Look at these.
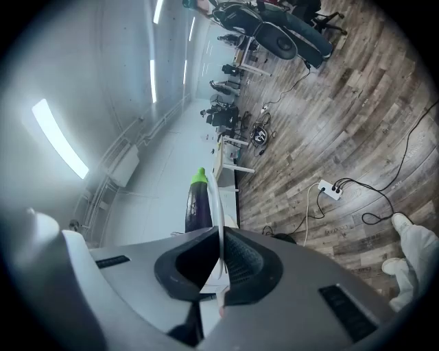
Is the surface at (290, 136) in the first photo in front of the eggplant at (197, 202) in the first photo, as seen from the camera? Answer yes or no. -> No
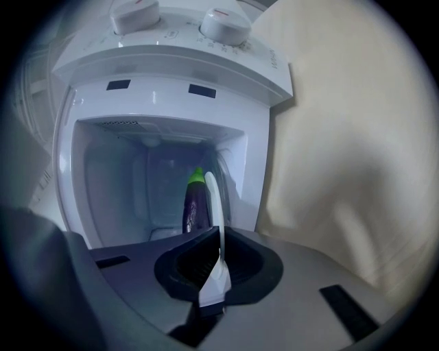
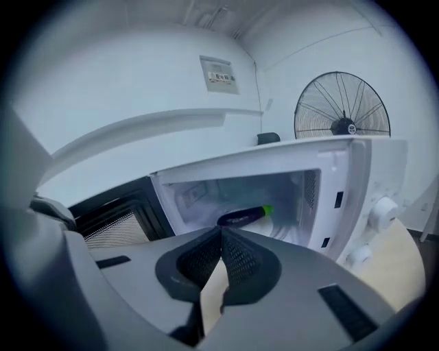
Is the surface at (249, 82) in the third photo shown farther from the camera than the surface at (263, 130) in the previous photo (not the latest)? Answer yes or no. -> Yes
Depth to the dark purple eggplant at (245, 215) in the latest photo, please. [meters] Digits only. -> 0.26
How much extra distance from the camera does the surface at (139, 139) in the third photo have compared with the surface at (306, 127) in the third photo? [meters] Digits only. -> 0.22
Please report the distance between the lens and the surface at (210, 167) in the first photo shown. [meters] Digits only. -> 3.14
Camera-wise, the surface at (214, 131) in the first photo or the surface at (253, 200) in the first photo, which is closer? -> surface at (253, 200) in the first photo
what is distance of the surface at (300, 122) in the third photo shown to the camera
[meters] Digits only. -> 0.57
